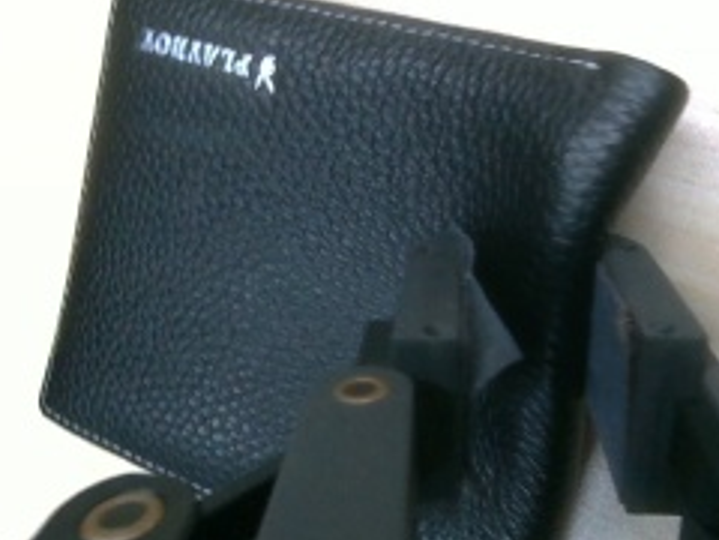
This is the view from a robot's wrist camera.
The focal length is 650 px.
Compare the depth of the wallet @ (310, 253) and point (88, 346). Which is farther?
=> point (88, 346)
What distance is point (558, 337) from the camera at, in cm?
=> ~8.9 cm
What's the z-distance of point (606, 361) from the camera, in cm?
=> ~8.0 cm
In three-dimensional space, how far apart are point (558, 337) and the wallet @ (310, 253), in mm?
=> ~44 mm
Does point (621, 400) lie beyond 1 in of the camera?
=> yes
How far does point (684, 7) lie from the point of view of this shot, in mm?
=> ~103 mm
